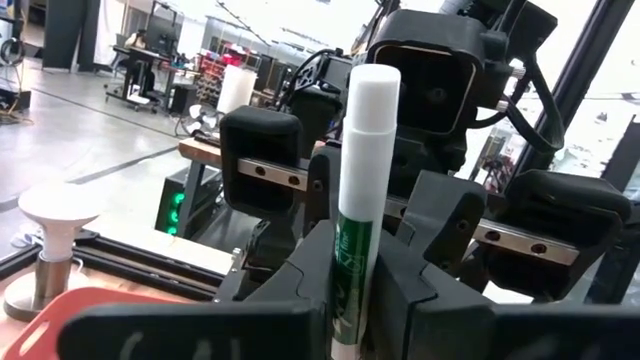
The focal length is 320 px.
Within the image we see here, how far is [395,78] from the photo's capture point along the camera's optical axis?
60 mm

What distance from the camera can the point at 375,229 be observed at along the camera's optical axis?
0.074 m

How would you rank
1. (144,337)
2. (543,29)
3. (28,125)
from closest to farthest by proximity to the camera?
(144,337)
(543,29)
(28,125)

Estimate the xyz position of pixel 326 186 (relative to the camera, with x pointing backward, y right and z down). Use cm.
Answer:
(-15.9, 0.2, 0.2)

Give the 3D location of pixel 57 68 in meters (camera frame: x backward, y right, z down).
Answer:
(-4.692, -3.871, -1.678)

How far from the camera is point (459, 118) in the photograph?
0.162 m

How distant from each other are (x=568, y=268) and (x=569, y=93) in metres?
0.451

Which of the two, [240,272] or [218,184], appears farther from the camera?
[218,184]

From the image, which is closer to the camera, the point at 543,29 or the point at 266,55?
the point at 543,29

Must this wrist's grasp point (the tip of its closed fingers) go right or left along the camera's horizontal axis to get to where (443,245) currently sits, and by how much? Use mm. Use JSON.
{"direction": "right", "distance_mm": 43}

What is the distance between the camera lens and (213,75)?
470.1 centimetres

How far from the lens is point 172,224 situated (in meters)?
1.885

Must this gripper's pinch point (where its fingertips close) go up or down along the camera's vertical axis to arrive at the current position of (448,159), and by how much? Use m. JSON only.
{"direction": "up", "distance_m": 0.031}

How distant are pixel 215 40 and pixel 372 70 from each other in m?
5.225

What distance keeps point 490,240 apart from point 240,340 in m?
0.153

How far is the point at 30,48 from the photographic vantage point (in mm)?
4628

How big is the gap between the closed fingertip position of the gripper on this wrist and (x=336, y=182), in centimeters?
5.0

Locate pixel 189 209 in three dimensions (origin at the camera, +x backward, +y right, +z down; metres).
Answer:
(-1.733, -0.710, 0.141)

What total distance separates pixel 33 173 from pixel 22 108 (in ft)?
5.505

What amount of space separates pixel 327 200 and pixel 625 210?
0.424 feet

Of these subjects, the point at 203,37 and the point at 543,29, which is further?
the point at 203,37

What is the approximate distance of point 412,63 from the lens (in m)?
0.150

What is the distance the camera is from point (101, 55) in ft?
15.851

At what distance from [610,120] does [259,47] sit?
13.790 ft

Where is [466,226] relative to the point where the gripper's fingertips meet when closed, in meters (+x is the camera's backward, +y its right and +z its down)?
(-0.031, 0.053, 0.000)

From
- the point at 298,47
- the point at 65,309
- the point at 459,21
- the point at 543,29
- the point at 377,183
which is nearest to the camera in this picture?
the point at 377,183

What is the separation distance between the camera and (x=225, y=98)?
1.729m
